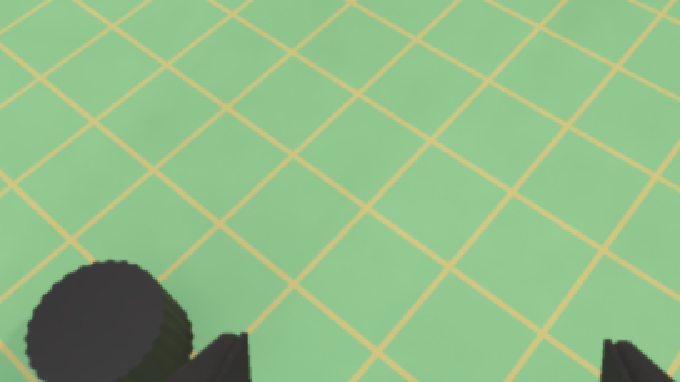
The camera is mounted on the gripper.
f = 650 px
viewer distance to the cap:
18.8 cm
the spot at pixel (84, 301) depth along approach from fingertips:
4.5 cm
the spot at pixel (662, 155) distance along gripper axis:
11.2 cm
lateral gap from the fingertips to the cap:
Left 9.2 cm
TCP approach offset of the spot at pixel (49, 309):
4.3 cm
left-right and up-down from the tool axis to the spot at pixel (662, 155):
Right 8.9 cm, up 1.9 cm
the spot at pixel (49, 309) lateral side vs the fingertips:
Left
